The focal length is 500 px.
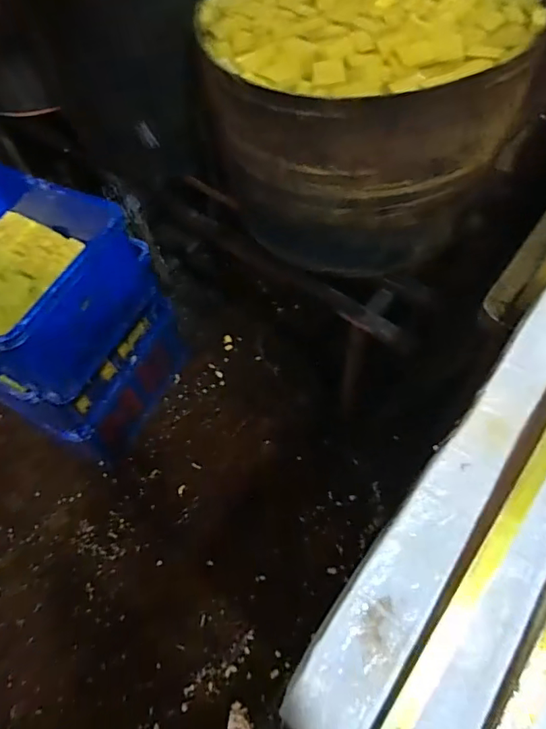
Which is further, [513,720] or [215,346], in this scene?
[215,346]

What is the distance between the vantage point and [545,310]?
1.758 ft

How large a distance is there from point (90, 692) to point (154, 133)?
133.0 centimetres

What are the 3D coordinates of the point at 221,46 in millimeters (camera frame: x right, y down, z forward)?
(-90, -540, 780)

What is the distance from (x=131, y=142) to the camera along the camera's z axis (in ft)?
3.840

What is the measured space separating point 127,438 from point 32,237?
641 mm

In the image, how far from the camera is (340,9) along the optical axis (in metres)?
0.802

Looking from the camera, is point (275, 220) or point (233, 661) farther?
point (233, 661)

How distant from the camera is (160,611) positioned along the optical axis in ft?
4.356

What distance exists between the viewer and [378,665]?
0.410 m

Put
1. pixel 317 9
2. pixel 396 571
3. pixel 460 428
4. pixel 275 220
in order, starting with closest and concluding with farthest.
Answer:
pixel 396 571 → pixel 460 428 → pixel 317 9 → pixel 275 220

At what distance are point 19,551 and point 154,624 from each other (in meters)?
0.438

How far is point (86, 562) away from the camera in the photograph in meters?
1.385

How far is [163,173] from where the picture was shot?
1256 millimetres

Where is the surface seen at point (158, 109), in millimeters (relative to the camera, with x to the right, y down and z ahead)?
(-292, -645, 1164)

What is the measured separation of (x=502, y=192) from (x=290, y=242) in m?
0.640

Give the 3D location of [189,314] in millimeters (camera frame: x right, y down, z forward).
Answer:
(-299, -190, 1708)

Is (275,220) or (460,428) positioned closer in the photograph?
(460,428)

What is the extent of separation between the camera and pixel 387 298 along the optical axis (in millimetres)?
1056

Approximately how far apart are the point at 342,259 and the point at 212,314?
2.459ft

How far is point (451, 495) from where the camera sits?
1.509 ft

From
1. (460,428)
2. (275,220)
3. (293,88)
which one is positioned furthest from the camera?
(275,220)

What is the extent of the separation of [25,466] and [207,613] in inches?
26.51
